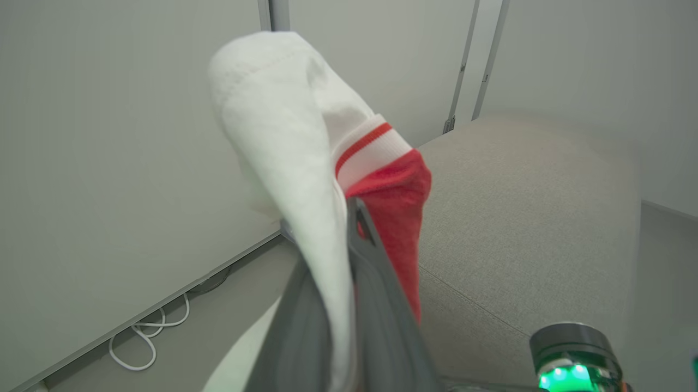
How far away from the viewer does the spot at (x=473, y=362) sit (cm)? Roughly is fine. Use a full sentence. In camera coordinates, the spot at (x=473, y=362) has a depth of 38 centimetres.
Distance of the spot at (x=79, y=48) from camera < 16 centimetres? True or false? False.
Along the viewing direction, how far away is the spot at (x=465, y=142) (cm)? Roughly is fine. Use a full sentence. The camera is separated from the spot at (x=465, y=142) by 79 centimetres.
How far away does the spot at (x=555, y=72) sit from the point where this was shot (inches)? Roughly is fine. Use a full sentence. Along the camera's viewing axis, the spot at (x=555, y=72) is 41 inches out.
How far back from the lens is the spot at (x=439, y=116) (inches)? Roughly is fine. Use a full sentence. The spot at (x=439, y=116) sits 55 inches from the camera.
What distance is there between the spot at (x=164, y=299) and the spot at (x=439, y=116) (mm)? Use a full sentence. Taking depth into account, the spot at (x=164, y=299) and the spot at (x=439, y=116) are 1380 millimetres apart.
